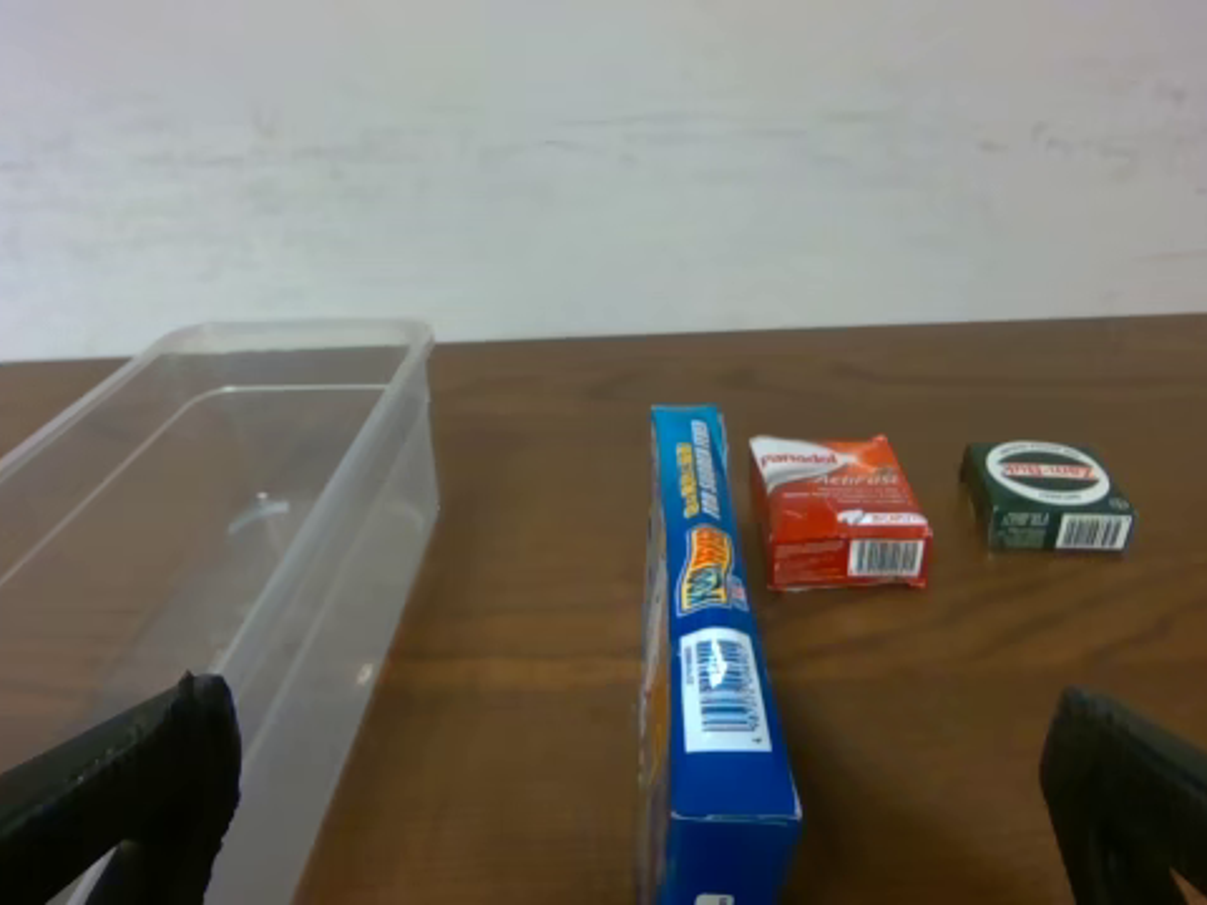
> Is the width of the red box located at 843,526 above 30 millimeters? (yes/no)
yes
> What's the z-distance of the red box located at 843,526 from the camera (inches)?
13.8 inches
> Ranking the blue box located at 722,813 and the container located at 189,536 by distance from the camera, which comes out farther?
the container
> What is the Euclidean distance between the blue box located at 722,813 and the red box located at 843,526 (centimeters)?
20.9 centimeters
